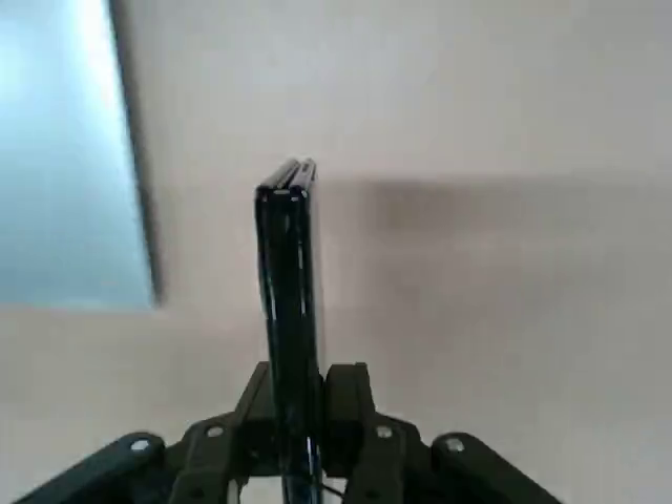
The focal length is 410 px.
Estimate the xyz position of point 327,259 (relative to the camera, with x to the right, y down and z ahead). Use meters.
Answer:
(-0.008, 0.002, 0.257)

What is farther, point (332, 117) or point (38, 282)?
point (38, 282)

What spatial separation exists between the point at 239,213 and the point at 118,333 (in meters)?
0.13

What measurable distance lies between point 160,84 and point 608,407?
1.161 ft

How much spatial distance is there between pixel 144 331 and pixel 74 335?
0.06m

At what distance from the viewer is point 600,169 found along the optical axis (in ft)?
0.74

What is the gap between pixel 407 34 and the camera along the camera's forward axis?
8.42 inches

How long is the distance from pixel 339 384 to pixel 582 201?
0.19 meters

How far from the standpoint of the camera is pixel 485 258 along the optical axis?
24.9 centimetres

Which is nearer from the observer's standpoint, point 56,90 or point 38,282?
point 56,90

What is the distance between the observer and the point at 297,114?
0.23 meters

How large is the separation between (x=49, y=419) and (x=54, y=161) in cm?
20.8

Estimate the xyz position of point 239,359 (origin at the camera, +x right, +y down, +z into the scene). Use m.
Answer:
(-0.070, 0.073, 0.287)

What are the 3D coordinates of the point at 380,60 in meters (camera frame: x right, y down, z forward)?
(0.022, -0.106, 0.219)

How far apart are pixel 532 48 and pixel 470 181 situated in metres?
0.07

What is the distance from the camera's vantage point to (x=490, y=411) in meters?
0.28

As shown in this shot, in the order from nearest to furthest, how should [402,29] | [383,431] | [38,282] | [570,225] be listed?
[383,431] < [402,29] < [570,225] < [38,282]

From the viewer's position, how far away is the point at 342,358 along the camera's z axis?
0.28 m

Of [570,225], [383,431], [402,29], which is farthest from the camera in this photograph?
[570,225]

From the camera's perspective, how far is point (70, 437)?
1.056 ft

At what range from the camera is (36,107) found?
235 millimetres

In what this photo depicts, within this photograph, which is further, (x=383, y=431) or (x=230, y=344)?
(x=230, y=344)

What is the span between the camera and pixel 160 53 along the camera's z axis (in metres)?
0.23
